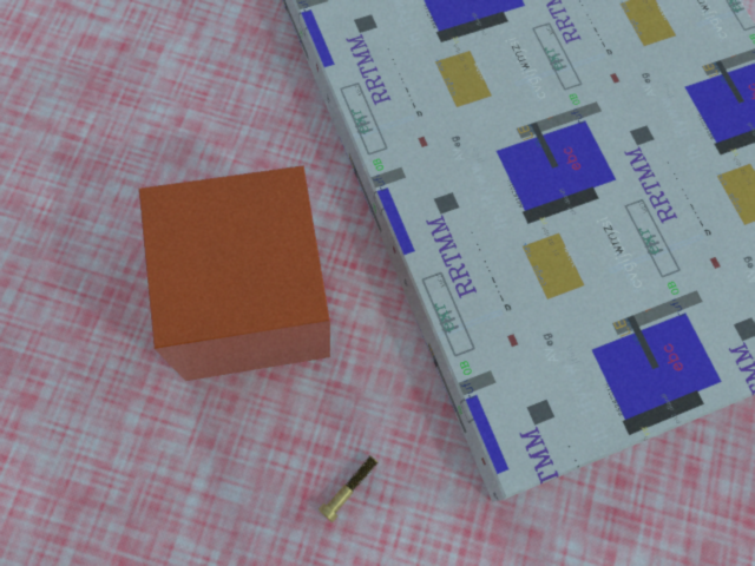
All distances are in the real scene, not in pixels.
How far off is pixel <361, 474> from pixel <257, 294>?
About 70 millimetres
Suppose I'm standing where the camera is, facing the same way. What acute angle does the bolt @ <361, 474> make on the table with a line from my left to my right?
About 49 deg
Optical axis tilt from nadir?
About 18 deg
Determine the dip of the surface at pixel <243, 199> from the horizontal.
About 0 deg
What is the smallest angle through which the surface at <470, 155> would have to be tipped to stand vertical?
About 90 deg
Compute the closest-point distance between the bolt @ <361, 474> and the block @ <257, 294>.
About 35 millimetres
